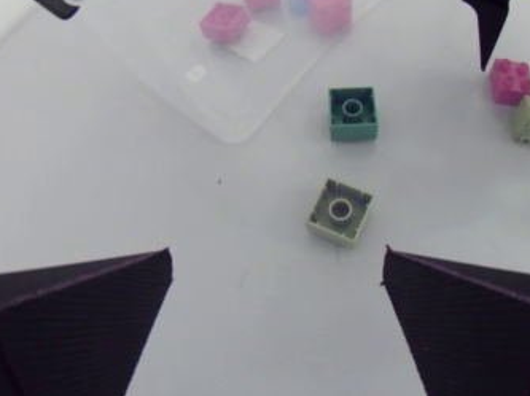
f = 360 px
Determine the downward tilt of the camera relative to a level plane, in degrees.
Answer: 66
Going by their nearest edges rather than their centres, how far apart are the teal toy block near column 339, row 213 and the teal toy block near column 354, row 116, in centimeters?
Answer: 3.6
